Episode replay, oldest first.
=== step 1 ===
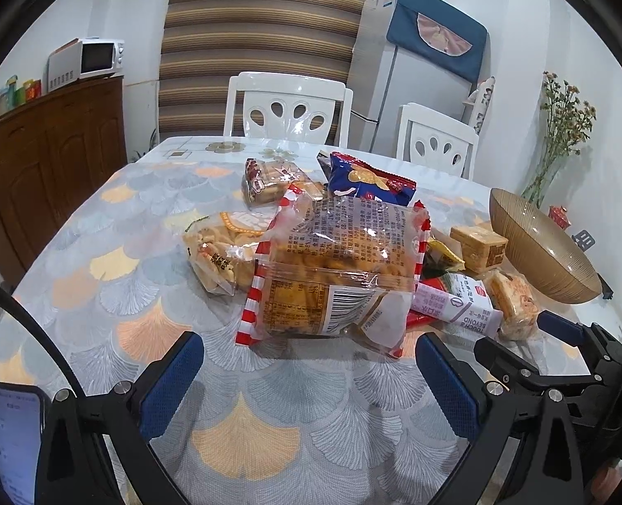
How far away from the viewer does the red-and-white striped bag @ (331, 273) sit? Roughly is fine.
around 13 centimeters

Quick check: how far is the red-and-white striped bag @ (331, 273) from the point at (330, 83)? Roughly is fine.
around 70 centimeters

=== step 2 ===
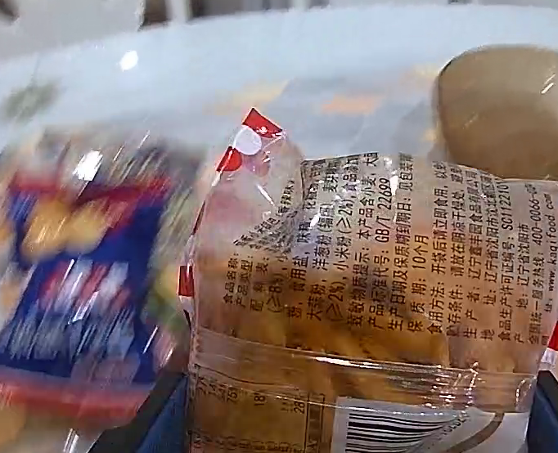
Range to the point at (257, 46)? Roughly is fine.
around 52 centimeters

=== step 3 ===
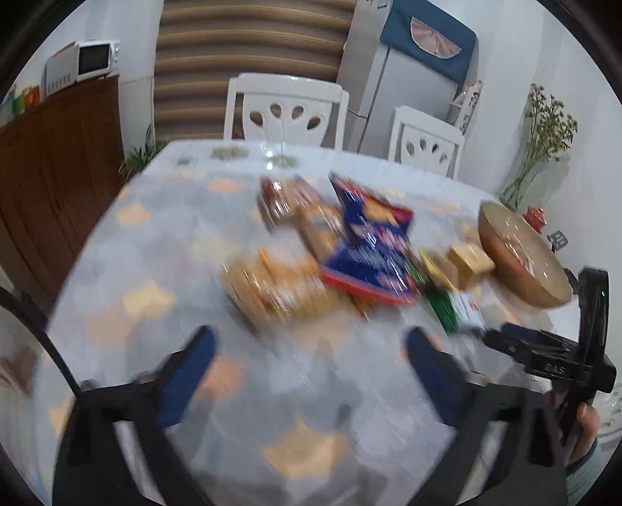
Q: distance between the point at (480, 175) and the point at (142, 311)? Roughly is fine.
around 108 centimeters

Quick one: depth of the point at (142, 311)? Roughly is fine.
around 17 centimeters

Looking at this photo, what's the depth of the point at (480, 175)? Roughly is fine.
around 73 centimeters

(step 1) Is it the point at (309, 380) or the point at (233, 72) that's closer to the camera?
the point at (309, 380)

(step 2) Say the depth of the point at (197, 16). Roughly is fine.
around 164 centimeters

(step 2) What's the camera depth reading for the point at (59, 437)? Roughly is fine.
around 22 centimeters

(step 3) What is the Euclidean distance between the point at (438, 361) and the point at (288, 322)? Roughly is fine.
around 14 centimeters

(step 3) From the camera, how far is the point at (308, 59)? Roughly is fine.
around 115 centimeters

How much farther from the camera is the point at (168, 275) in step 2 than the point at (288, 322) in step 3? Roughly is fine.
4 centimeters

